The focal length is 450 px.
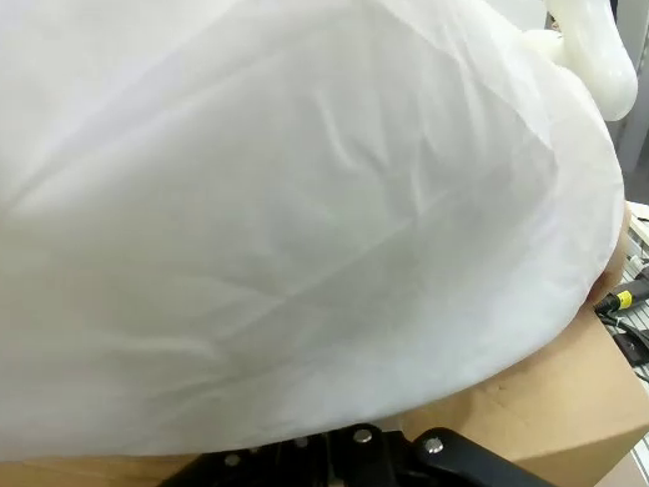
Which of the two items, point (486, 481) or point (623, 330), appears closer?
point (486, 481)

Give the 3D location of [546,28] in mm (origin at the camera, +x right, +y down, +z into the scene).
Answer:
(1078, -1039, 1833)

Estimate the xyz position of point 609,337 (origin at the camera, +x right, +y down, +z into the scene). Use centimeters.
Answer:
(16.6, 5.3, 22.3)

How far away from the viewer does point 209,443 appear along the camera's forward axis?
0.093 metres

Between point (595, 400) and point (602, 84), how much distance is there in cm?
51.2

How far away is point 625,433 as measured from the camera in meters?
0.163

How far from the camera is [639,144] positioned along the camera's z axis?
2748 mm

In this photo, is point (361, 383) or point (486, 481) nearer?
point (486, 481)

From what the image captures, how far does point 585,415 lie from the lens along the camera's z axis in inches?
6.75

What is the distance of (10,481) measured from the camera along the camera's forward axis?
0.448ft

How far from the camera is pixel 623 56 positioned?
49.4 centimetres

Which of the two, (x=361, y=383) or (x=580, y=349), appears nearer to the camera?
(x=361, y=383)

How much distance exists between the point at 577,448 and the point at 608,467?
0.153 ft

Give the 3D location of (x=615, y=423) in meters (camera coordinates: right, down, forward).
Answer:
(0.136, 0.082, 0.167)

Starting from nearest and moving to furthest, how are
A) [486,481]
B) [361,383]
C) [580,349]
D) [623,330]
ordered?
[486,481] < [361,383] < [580,349] < [623,330]

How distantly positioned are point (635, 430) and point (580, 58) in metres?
0.546

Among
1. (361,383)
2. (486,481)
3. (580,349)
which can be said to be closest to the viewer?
(486,481)

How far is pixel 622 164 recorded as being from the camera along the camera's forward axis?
2.959 meters

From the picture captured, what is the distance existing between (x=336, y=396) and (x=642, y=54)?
3603 mm

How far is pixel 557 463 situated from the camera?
0.159 meters

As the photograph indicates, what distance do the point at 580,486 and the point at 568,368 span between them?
2.48 inches

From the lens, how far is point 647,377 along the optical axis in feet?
1.770

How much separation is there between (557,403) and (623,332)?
0.575 meters
